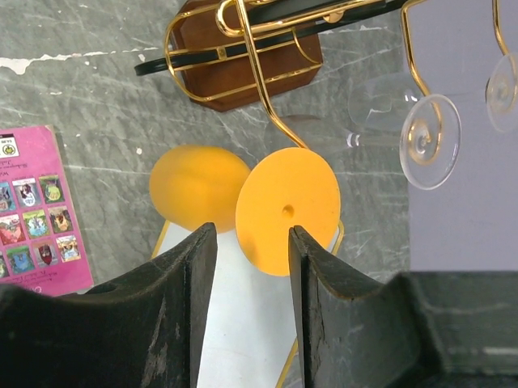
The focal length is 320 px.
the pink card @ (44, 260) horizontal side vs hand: Left
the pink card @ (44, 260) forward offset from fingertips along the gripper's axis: 8.8 cm
